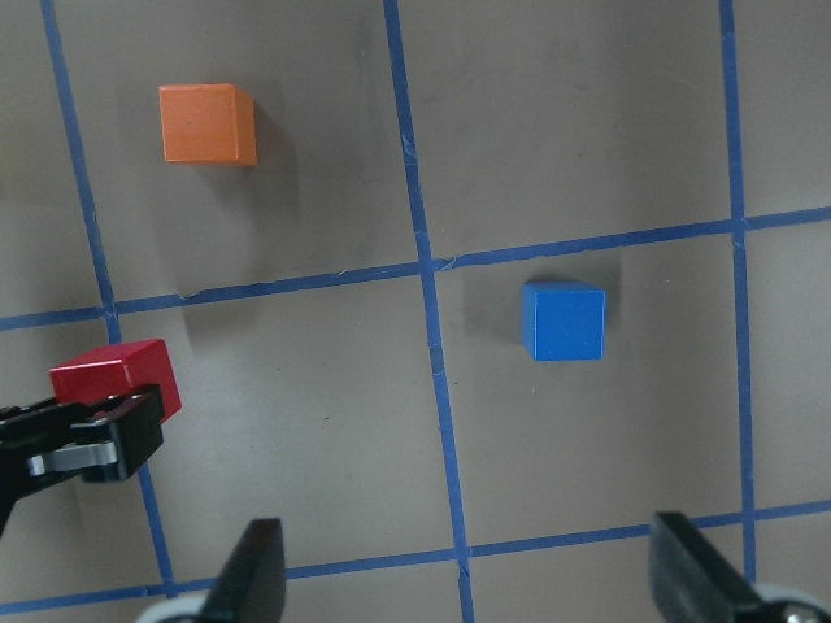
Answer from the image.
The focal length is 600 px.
1. In its own camera frame, must the tool tip rise or drop to point straight at the blue block at pixel 564,314?
up
2. Does the blue block at pixel 564,314 lie on the left-hand or right-hand side of the gripper?
right
3. Determine the lateral and vertical displacement of the end effector required to align it with the red block at pixel 120,369 in the gripper's frame. (Unit: cm)
left: 18.9 centimeters, then up: 0.1 centimeters
4. How far should the end effector advance along its axis to be level with the red block at pixel 120,369? (Unit: cm)
19.9 centimeters
5. What's the depth of the blue block at pixel 564,314 in this frame? (Unit: cm)
41.5 centimeters
